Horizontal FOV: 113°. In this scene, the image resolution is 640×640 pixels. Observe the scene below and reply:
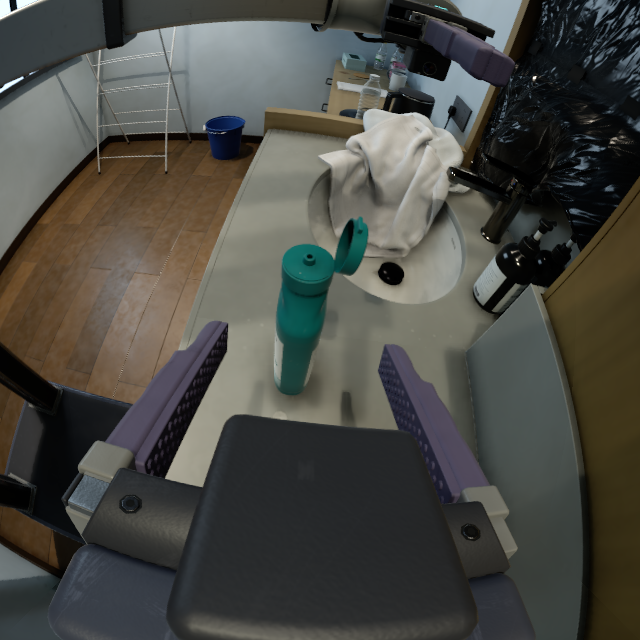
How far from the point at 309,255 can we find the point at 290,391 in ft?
0.60

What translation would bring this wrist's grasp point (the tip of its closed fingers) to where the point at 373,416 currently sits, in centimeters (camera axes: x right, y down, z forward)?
(7.3, 10.4, 21.6)

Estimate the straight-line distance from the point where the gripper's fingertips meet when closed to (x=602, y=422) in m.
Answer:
0.26

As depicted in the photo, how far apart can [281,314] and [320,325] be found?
0.03m

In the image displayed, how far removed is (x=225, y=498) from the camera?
0.03 m

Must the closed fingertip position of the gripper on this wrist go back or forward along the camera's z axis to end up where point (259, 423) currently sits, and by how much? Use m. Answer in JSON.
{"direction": "back", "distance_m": 0.121}

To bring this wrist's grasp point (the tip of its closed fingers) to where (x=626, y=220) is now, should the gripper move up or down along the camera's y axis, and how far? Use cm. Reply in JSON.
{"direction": "up", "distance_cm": 10.2}

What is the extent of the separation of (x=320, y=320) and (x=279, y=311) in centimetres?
3.5

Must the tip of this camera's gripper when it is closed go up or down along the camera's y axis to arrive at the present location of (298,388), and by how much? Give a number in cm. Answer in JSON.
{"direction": "down", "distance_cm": 6.3}

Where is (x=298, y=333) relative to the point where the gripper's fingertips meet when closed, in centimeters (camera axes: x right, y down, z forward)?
(-1.0, -0.4, 9.5)

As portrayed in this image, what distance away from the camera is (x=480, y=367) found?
0.41 m

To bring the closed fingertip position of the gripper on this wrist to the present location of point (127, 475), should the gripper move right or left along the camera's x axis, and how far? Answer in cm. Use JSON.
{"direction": "left", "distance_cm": 3.1}

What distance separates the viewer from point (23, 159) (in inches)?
49.94

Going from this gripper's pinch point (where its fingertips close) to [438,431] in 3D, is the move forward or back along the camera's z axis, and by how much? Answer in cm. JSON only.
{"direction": "back", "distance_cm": 6.7}

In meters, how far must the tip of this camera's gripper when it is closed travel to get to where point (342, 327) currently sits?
0.28

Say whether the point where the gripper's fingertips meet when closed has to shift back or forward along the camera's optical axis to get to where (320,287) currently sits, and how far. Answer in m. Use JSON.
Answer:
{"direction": "forward", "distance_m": 0.073}

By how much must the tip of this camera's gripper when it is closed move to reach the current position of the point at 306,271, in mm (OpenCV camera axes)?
(-2, -50, 69)

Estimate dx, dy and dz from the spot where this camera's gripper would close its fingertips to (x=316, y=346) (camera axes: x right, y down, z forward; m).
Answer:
(0.005, 0.010, 0.129)

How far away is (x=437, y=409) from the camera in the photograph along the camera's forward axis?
0.371ft

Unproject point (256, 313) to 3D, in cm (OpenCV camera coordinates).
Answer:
(-8.7, -0.9, 44.2)
